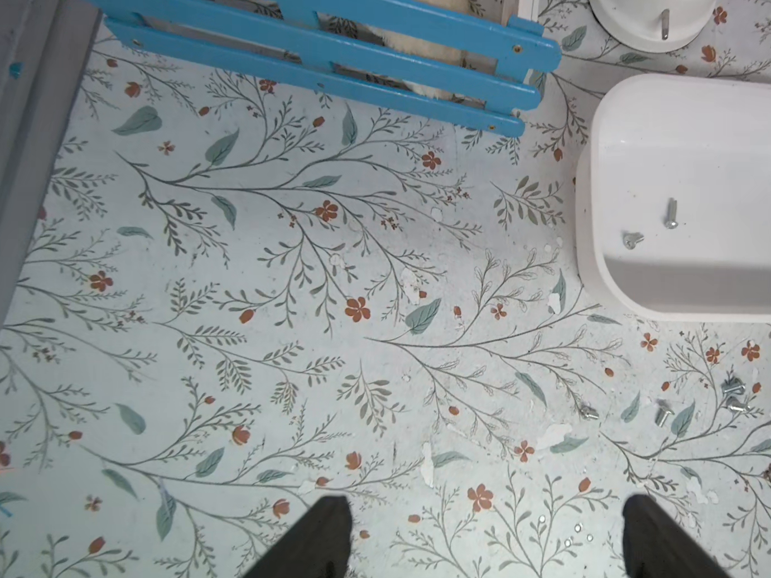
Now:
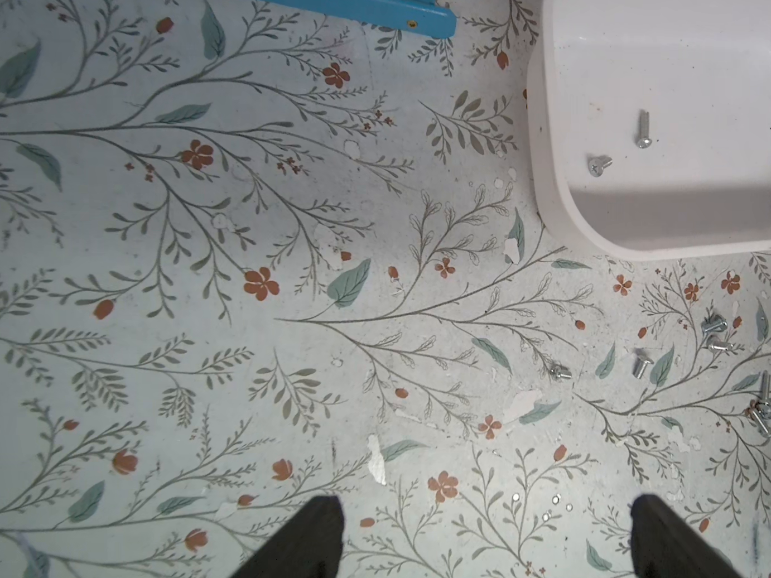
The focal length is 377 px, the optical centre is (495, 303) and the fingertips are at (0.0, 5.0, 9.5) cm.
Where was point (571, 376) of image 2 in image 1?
[598, 417]
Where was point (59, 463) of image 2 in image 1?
[196, 428]
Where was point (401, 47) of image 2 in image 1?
[481, 142]
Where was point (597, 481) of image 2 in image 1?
[617, 517]
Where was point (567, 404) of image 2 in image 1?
[594, 441]
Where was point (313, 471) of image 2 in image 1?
[376, 465]
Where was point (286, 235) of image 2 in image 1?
[380, 274]
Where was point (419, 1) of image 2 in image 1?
[499, 113]
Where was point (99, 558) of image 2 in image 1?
[210, 509]
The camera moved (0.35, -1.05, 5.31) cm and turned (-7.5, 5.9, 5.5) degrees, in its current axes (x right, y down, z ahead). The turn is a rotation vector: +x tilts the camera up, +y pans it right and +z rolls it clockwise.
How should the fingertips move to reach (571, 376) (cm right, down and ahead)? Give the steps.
In image 1: (598, 417)
Lens distortion: small, but non-square pixels can throw off triangulation
Estimated depth ~ 26.1 cm
Right of the camera ~ 5.3 cm
Down from the camera ~ 4.8 cm
Offset = (right, down, depth) - fingertips = (5.3, 4.8, 26.1) - (0.0, 5.0, 9.5) = (5.3, -0.2, 16.6) cm
Between the fingers? no
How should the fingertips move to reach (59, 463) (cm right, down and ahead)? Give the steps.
In image 1: (196, 428)
Lens distortion: small
Corrected for the turn = (196, 428) rotated by (7.5, -5.9, -5.5) degrees = (154, 415)
Disparity in x = 154 - 59 = 95 px
Pixels from centre = 154 - 495 = -341 px
Depth = (focal length * move right - pixels from centre * move ahead) / disparity = (377 * 0.35 - (-341) * 5.31) / 95 = (131.95 - (-1810.71)) / 95 = 1942.66 / 95 = 20.4 cm
Right of the camera ~ -23.7 cm
Down from the camera ~ 8.2 cm
Offset = (right, down, depth) - fingertips = (-23.7, 8.2, 20.4) - (0.0, 5.0, 9.5) = (-23.7, 3.2, 10.9) cm
Between the fingers? no
